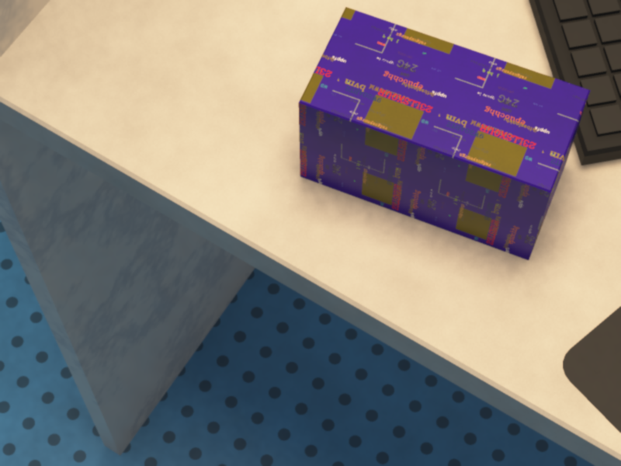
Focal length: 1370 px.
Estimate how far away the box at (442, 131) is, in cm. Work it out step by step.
Physical size ≈ 13.2 cm
Opposite edges: (308, 83), (560, 175)
Size in pixels = √((560 - 308)² + (175 - 83)²) = 268 px
Depth = focal length · physical size / size in pixels = 1370 · 13.2 / 268 = 67.5 cm
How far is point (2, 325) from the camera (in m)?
1.450
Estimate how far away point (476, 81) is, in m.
0.684
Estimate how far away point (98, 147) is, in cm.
75.8
